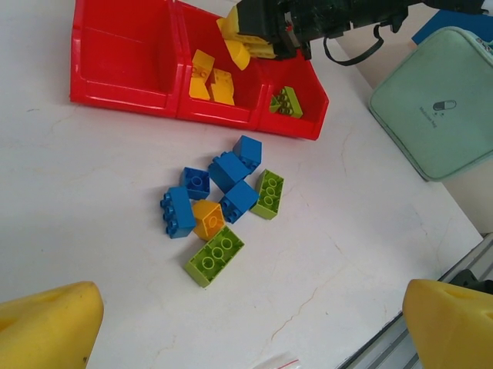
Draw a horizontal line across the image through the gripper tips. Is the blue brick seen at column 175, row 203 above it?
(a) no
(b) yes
(b) yes
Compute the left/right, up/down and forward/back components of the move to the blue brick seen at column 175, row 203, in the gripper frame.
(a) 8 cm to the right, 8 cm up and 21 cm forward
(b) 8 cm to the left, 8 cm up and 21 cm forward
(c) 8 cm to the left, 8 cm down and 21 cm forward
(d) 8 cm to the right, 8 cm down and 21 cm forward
(c) 8 cm to the left, 8 cm down and 21 cm forward
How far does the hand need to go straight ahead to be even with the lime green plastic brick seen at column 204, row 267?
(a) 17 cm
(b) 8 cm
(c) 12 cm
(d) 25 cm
(a) 17 cm
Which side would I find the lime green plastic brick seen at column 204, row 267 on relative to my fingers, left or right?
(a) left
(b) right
(a) left
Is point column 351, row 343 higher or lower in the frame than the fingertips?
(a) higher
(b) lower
(b) lower
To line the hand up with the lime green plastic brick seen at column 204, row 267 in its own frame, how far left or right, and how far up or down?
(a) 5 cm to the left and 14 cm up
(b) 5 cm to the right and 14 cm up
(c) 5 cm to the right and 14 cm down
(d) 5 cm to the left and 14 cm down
(d) 5 cm to the left and 14 cm down
